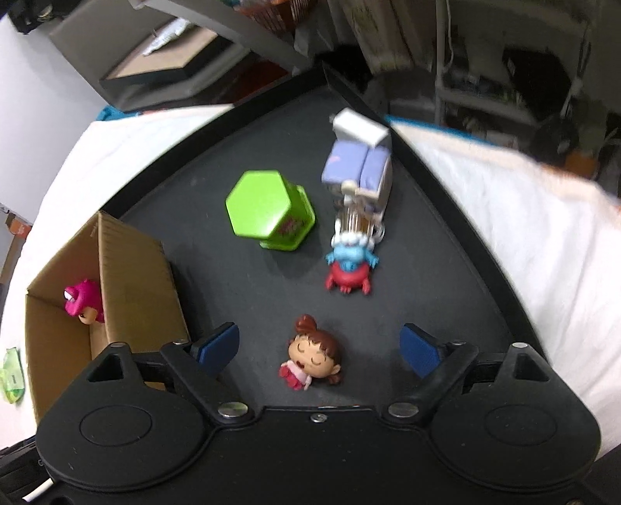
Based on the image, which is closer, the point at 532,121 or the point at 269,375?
the point at 269,375

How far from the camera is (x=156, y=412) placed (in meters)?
0.050

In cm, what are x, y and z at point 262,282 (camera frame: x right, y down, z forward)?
(-4.3, 2.0, 21.7)

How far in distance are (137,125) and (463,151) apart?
0.481 meters

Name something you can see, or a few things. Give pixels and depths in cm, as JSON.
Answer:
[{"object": "lilac-and-white toy", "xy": [359, 163], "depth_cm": 18.7}, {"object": "green hexagonal block", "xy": [268, 210], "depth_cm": 18.2}, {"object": "black tray", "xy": [458, 218], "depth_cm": 17.7}, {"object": "brown-haired doll", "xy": [313, 356], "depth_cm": 16.5}]

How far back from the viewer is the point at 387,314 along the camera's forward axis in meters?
0.186

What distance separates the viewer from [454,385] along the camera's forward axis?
0.066 meters

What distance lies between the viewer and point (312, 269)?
0.211 m

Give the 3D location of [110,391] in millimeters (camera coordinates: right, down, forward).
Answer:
(-52, 34, 52)

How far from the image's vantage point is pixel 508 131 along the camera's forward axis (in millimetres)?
501

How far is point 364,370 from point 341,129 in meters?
0.178

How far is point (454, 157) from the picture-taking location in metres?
0.205

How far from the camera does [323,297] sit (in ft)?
0.660

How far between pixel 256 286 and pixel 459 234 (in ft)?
0.502

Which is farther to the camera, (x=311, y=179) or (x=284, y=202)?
(x=311, y=179)

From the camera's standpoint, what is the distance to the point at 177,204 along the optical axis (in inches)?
10.77

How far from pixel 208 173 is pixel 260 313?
6.33 inches
